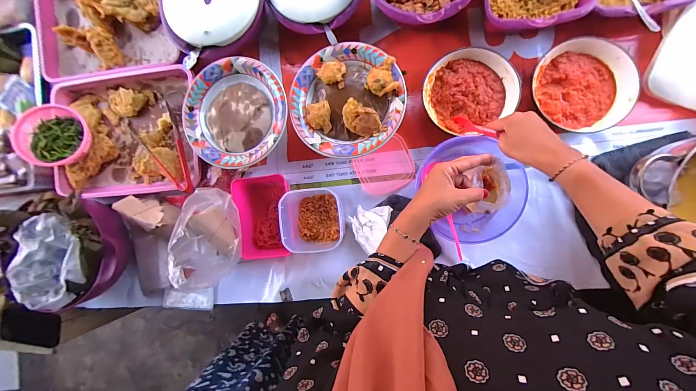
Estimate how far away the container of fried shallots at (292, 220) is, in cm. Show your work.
Opposite edges: (278, 221), (344, 221)
Real size ≈ 12.9 cm
Size in pixels = 344 - 278 = 66 px
Focal length ≈ 300 px
Depth = focal length * real size / size in pixels = 300 * 12.9 / 66 = 58.6 cm
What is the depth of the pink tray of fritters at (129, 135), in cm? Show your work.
Opposite edges: (54, 169), (201, 169)
Real size ≈ 33.6 cm
Size in pixels = 201 - 54 = 147 px
Depth = focal length * real size / size in pixels = 300 * 33.6 / 147 = 68.6 cm
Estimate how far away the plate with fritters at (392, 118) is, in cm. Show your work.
Opposite edges: (287, 97), (407, 97)
Real size ≈ 22.8 cm
Size in pixels = 407 - 287 = 120 px
Depth = focal length * real size / size in pixels = 300 * 22.8 / 120 = 57.0 cm
